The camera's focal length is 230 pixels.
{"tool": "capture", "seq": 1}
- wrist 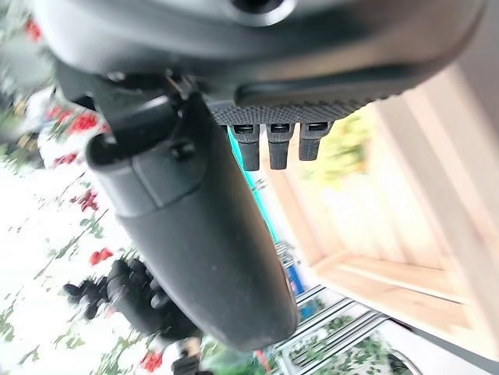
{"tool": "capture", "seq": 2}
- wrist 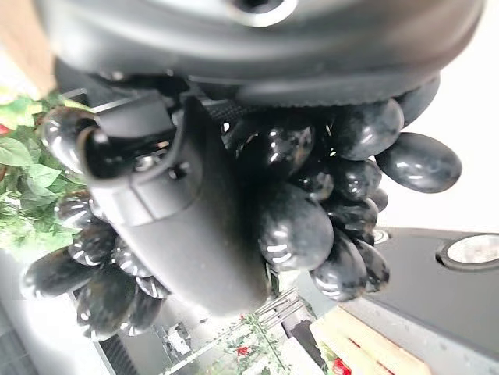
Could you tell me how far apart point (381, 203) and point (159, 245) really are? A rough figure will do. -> 123 mm.
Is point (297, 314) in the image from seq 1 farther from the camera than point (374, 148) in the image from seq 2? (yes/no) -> Yes.
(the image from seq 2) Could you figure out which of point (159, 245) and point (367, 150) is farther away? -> Point (367, 150).
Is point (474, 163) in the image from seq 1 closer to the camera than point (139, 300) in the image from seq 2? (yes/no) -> No.
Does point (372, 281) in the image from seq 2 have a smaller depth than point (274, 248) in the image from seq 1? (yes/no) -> No.
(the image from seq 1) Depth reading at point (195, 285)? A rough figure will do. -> 69 mm.
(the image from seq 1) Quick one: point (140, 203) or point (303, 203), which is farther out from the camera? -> Point (303, 203).
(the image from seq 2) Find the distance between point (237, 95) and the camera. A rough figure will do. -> 53 mm.
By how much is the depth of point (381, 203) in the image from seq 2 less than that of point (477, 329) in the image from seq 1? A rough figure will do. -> 120 mm.
